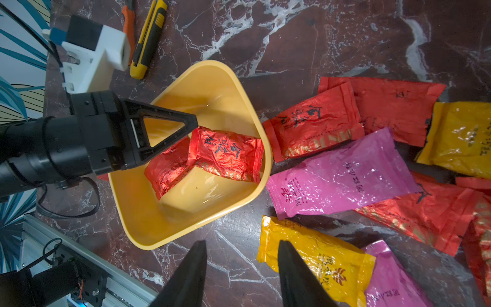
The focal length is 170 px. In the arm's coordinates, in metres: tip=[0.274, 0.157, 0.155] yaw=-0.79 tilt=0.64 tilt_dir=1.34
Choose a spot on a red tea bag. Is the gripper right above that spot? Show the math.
Red tea bag: pixel (224, 152)
Spot straight below the gripper: (280, 202)
Offset right in the image: about -0.062 m
Offset up in the image: about 0.056 m
Image right, in the arm's axes = (cos(yaw), sin(yaw)) = (cos(-0.79), sin(-0.79)) = (0.704, -0.710)
Image up, in the arm's axes = (-sin(yaw), cos(yaw)) = (0.710, 0.704)
Move = offset right * image right + offset up * image up = -0.062 * (0.704, -0.710) + 0.056 * (0.710, 0.704) = (-0.004, 0.083) m
New position = tip + move = (0.274, 0.157) + (-0.004, 0.083) = (0.270, 0.240) m
Distance to move = sqrt((-0.004)^2 + 0.083^2) = 0.083 m
Lined up (within 0.02 m)? 0.083 >= 0.02, so no
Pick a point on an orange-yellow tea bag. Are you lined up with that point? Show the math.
Orange-yellow tea bag: pixel (340, 264)
Spot straight below the gripper: (280, 202)
Offset right in the image: about 0.061 m
Offset up in the image: about -0.051 m
Image right, in the arm's axes = (cos(yaw), sin(yaw)) = (cos(-0.79), sin(-0.79)) = (0.704, -0.710)
Image up, in the arm's axes = (-sin(yaw), cos(yaw)) = (0.710, 0.704)
Move = offset right * image right + offset up * image up = 0.061 * (0.704, -0.710) + (-0.051) * (0.710, 0.704) = (0.007, -0.079) m
New position = tip + move = (0.274, 0.157) + (0.007, -0.079) = (0.281, 0.078) m
Distance to move = sqrt(0.007^2 + (-0.079)^2) = 0.079 m
Lined up (within 0.02 m)? 0.079 >= 0.02, so no
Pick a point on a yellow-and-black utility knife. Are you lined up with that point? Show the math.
Yellow-and-black utility knife: pixel (145, 47)
Spot straight below the gripper: (280, 202)
Offset right in the image: about -0.236 m
Offset up in the image: about 0.237 m
Image right, in the arm's axes = (cos(yaw), sin(yaw)) = (cos(-0.79), sin(-0.79)) = (0.704, -0.710)
Image up, in the arm's axes = (-sin(yaw), cos(yaw)) = (0.710, 0.704)
Move = offset right * image right + offset up * image up = -0.236 * (0.704, -0.710) + 0.237 * (0.710, 0.704) = (0.002, 0.334) m
New position = tip + move = (0.274, 0.157) + (0.002, 0.334) = (0.276, 0.491) m
Distance to move = sqrt(0.002^2 + 0.334^2) = 0.334 m
Lined up (within 0.02 m)? 0.334 >= 0.02, so no
